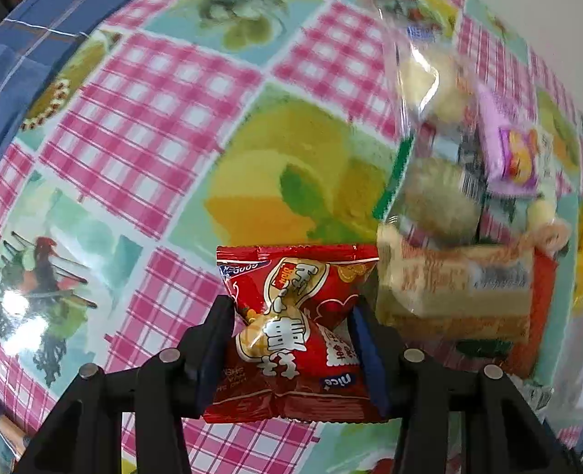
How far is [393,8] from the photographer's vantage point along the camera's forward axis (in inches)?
7.65

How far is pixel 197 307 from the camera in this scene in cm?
13.8

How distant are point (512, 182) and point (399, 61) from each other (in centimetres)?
12.0

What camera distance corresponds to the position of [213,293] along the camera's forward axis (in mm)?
141

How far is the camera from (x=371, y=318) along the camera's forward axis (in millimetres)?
97

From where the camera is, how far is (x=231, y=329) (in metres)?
0.10

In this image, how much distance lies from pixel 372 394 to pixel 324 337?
0.03 meters

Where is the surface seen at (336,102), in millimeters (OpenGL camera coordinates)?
(30, 89, -169)

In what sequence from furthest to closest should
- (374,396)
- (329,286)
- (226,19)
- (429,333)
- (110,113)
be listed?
1. (226,19)
2. (110,113)
3. (429,333)
4. (329,286)
5. (374,396)

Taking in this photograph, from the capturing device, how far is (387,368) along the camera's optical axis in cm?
7.3

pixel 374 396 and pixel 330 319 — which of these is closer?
pixel 374 396

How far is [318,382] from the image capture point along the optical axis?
0.09m

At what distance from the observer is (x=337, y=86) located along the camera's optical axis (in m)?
0.17

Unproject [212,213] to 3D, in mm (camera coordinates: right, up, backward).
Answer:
(-43, 13, -148)

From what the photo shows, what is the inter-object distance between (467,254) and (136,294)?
178 millimetres

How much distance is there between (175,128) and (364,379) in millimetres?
162

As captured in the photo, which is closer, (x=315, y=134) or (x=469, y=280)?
(x=469, y=280)
